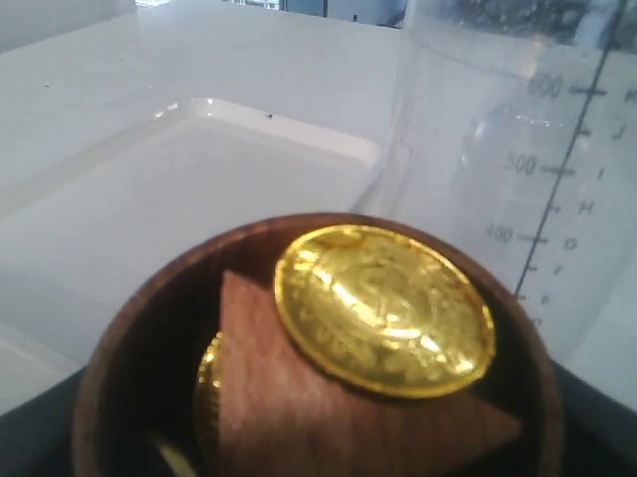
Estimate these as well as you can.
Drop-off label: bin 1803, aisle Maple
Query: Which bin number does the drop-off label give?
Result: Bin 1803
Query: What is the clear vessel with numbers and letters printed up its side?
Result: A measuring cup
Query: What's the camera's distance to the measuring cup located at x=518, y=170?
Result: ~123mm
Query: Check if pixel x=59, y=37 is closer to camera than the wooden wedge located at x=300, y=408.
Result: no
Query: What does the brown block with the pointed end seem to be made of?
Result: It seems to be made of wood.
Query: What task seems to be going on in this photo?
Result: A brown round container with items inside seems to be being held or moved over a white surface.
